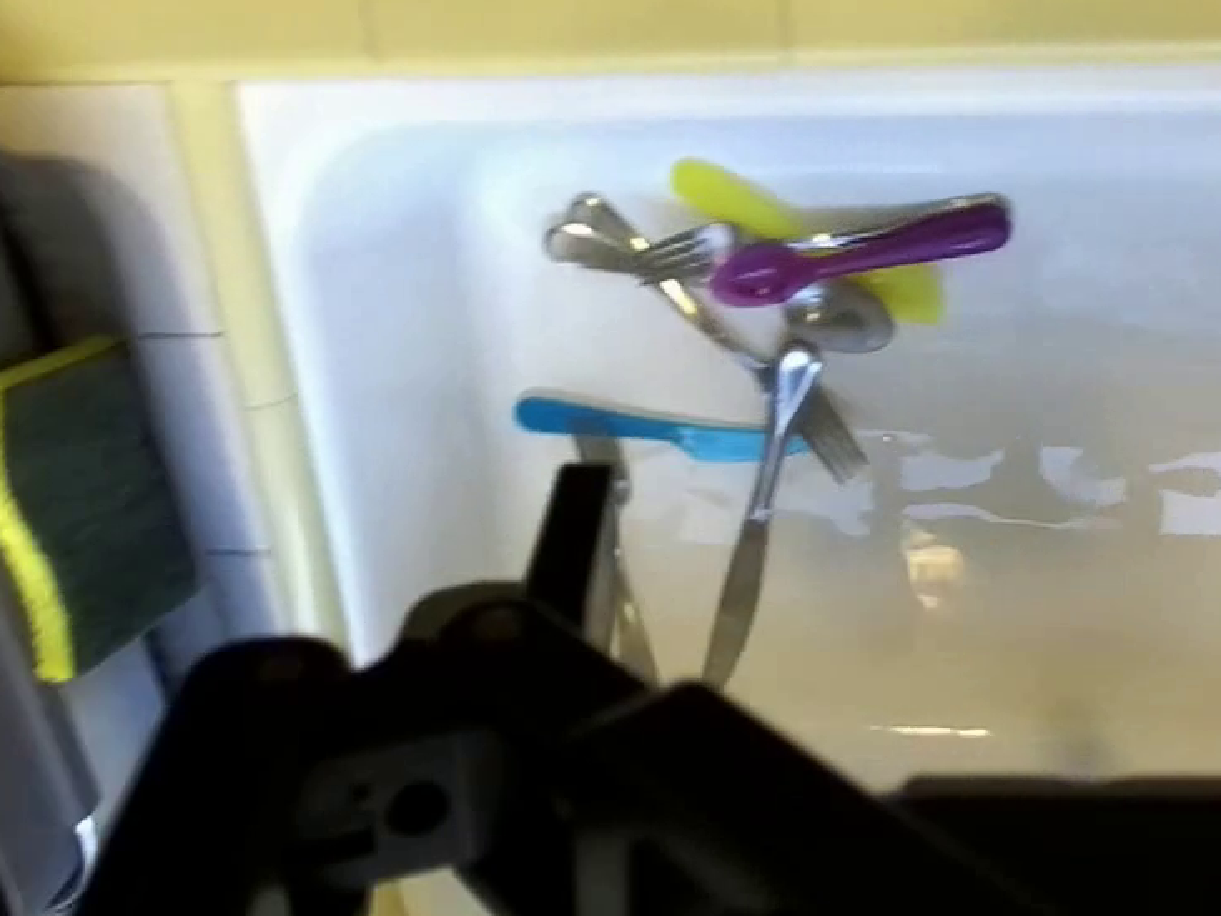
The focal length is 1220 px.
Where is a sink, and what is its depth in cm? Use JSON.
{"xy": [1128, 325], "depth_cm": 63.7}
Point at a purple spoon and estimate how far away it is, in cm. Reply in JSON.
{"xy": [865, 253], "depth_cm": 62.9}
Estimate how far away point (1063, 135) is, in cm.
59.5
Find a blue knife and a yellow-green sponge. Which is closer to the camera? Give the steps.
Blue knife: pixel (646, 424), depth ≈ 70.2 cm
Yellow-green sponge: pixel (75, 506), depth ≈ 46.9 cm
Comparison: 46.9 < 70.2
Closer: yellow-green sponge
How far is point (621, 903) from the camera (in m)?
0.100
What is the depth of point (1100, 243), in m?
0.621
